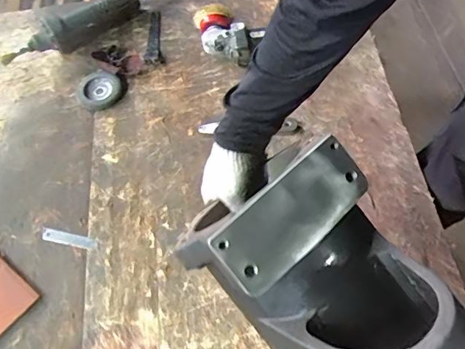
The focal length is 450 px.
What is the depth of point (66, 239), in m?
0.736
